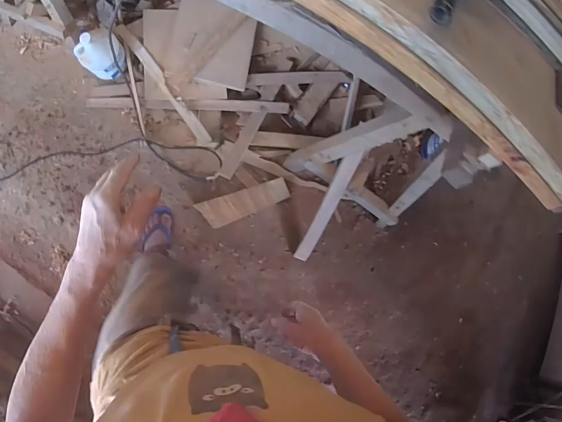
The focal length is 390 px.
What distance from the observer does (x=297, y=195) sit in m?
1.46

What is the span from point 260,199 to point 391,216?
0.49 m

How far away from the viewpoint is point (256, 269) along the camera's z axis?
1.39 meters

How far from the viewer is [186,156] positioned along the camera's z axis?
4.484ft

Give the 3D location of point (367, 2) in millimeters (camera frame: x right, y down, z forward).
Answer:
(148, -308, 522)

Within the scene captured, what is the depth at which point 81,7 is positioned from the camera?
4.313ft

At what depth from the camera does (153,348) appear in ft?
1.89

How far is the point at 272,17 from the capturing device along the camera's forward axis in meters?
0.77

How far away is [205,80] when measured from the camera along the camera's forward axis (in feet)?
4.27

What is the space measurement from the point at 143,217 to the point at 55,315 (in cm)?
16.0

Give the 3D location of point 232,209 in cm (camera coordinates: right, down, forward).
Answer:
(-17.4, -0.5, 137.0)

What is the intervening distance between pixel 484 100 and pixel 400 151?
1.07 m

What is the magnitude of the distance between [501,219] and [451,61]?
161.1cm

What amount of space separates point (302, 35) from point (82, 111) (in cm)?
93.8

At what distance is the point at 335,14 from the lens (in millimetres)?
565

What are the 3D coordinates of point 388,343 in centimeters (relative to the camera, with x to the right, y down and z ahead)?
(46.5, 53.7, 150.1)

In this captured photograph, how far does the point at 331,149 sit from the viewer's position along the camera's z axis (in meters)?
1.23

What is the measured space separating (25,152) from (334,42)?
1.15 m

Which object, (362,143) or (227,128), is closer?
(362,143)
